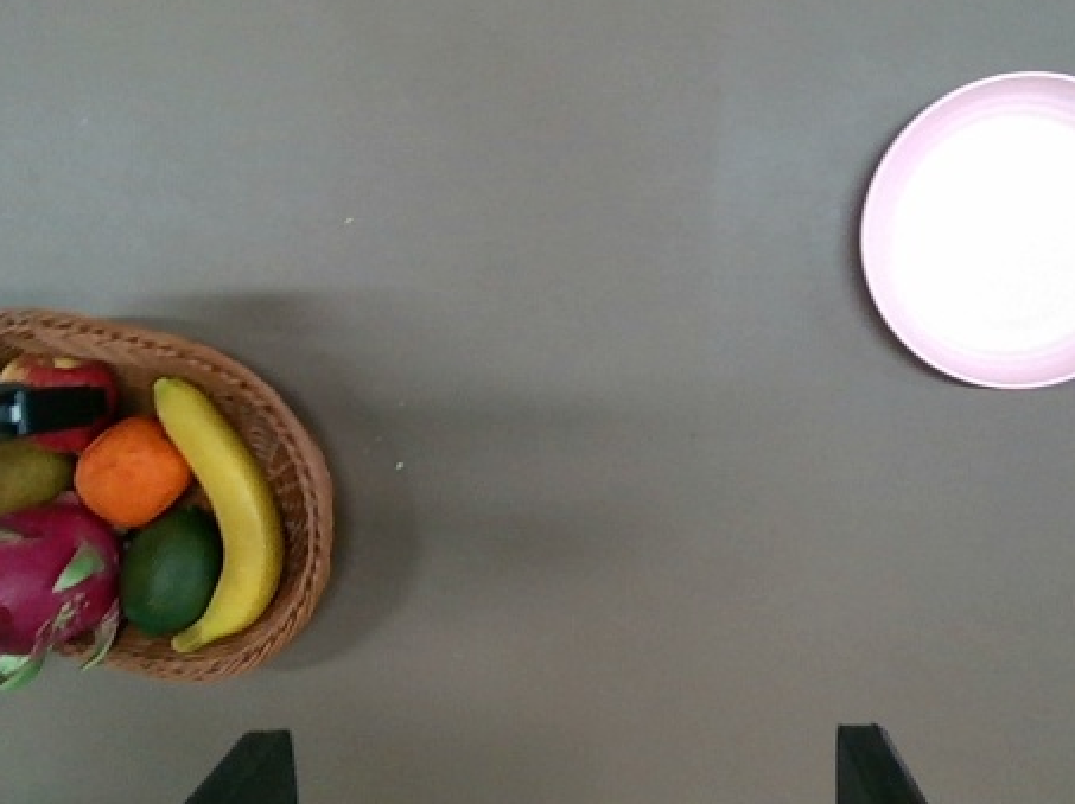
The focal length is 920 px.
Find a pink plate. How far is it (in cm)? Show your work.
Location: (1023, 233)
Endpoints: (1023, 74), (1023, 390)
Apparent size = 390 - 74 = 316 px
Physical size ≈ 19.9 cm
Depth = focal length · physical size / apparent size = 920 · 19.9 / 316 = 57.9 cm
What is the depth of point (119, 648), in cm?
65.9
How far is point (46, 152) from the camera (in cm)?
67.8
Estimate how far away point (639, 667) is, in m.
0.673
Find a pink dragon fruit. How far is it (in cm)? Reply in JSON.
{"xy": [22, 572], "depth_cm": 60.4}
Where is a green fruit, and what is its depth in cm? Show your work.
Location: (172, 568)
Endpoints: (172, 511), (172, 634)
Apparent size = 634 - 511 = 123 px
Physical size ≈ 8.6 cm
Depth = focal length · physical size / apparent size = 920 · 8.6 / 123 = 64.3 cm
